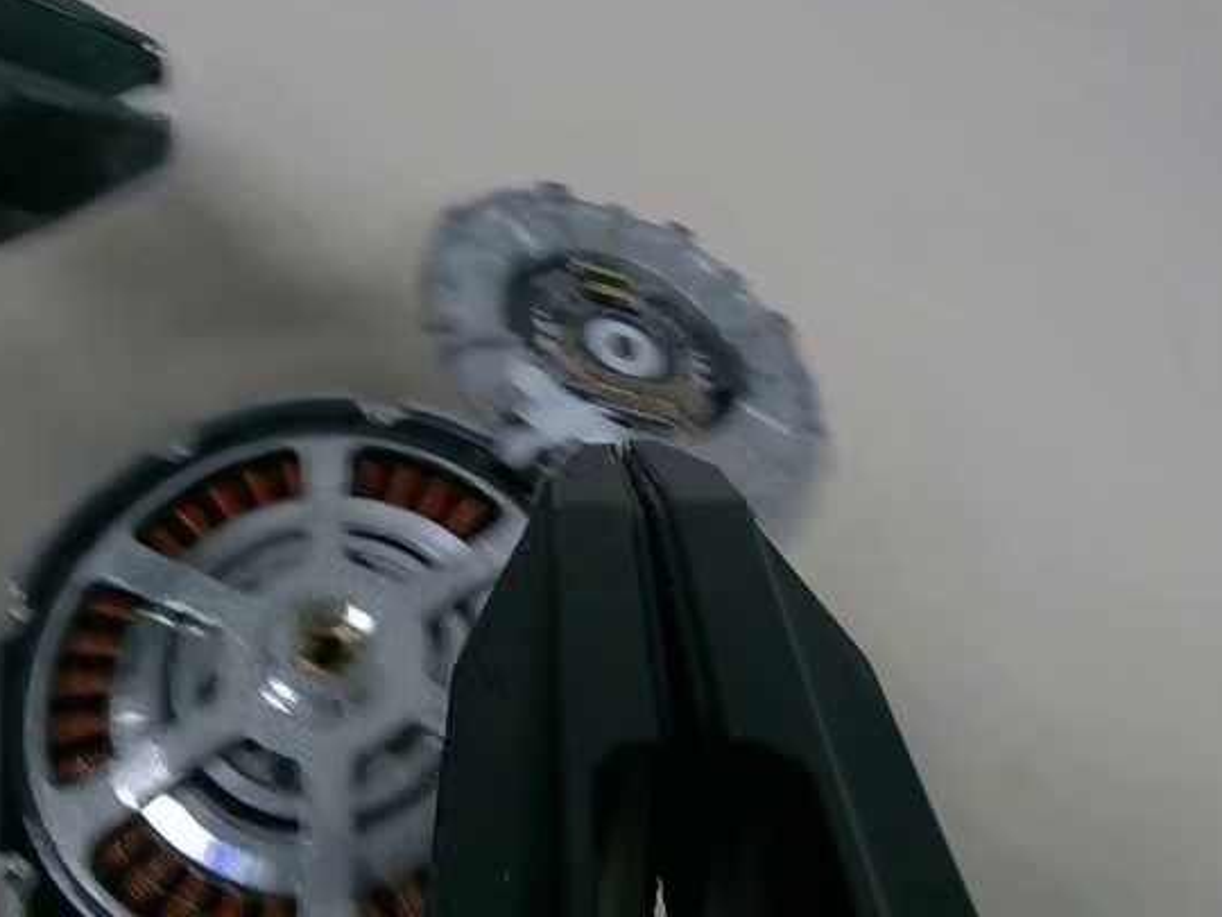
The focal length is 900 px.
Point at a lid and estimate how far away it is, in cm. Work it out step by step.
Position in the image: (582, 318)
Opposite edges: (422, 297), (810, 385)
Size in the image = √((810 − 422)² + (385 − 297)²) = 398 px
True size ≈ 8.4 cm
Depth = focal length × true size / size in the image = 900 × 8.4 / 398 = 19.0 cm
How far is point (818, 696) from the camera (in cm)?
6.2
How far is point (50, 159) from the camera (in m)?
0.104
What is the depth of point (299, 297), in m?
0.207
